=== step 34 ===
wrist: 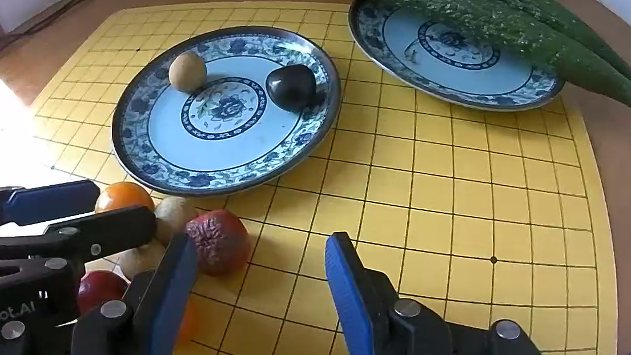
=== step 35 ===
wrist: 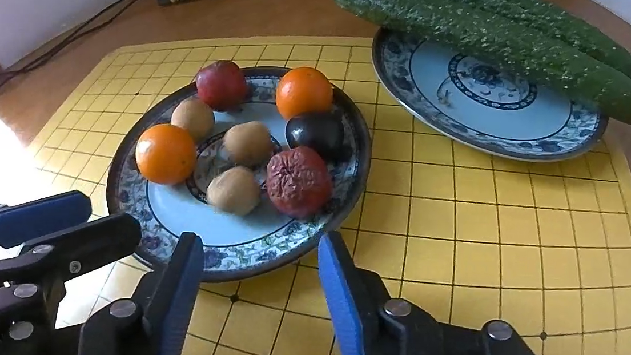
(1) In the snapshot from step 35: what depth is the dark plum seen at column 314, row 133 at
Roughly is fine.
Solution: ~17 centimetres
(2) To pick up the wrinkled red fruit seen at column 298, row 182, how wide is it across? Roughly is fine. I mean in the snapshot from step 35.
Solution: ~3 centimetres
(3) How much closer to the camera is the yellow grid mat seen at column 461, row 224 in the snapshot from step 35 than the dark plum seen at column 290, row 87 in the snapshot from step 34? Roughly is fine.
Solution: 5 centimetres
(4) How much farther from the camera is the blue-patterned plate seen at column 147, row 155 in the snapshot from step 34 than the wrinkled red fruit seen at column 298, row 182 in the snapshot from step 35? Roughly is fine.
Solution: 6 centimetres
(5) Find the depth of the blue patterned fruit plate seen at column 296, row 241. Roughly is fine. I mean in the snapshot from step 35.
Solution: ~15 centimetres
